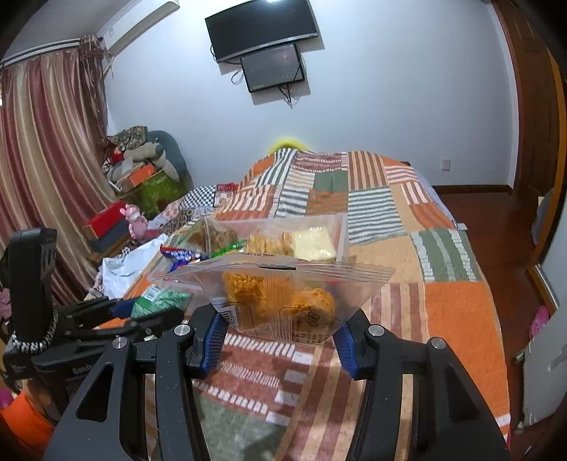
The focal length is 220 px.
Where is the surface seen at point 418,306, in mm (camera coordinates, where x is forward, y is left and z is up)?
(204, -162, -81)

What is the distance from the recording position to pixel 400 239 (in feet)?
1.03

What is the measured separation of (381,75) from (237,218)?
1.38 meters

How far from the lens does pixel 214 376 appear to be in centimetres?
18.8

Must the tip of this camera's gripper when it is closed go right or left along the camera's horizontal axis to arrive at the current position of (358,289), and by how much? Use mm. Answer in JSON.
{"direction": "right", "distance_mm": 27}

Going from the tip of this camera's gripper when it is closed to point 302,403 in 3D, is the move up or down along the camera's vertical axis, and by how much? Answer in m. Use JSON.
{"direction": "down", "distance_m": 0.111}

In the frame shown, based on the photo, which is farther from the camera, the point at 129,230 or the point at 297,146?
the point at 297,146

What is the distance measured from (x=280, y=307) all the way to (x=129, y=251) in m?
1.07

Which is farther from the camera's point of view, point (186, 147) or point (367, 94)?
point (186, 147)

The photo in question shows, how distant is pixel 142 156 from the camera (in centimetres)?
147.3

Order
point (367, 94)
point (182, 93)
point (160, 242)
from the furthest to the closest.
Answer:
point (182, 93) > point (367, 94) > point (160, 242)

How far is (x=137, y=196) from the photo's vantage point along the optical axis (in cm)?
143.3

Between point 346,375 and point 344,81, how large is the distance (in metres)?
1.56

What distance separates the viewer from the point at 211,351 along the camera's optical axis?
7.2 cm

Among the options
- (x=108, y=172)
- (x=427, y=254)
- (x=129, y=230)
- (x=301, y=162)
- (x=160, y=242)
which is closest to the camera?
(x=427, y=254)

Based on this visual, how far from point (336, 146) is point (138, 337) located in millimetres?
1593

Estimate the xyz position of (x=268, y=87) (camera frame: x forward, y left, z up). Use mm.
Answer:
(1213, 59, 982)

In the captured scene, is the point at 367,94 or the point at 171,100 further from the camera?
the point at 171,100

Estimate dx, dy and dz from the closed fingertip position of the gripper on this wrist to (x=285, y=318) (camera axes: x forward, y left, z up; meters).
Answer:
(-0.046, -0.002, 0.004)

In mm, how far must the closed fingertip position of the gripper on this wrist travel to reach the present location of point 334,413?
123

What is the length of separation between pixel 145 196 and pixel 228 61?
117.4 cm

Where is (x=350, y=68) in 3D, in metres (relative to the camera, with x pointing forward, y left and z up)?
(1.078, -0.487, 1.102)

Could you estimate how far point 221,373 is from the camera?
0.628ft

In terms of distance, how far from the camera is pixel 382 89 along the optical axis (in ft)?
3.65

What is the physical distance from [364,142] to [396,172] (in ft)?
3.17

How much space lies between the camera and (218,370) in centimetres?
19.6

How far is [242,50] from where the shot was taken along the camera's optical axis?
1064 millimetres
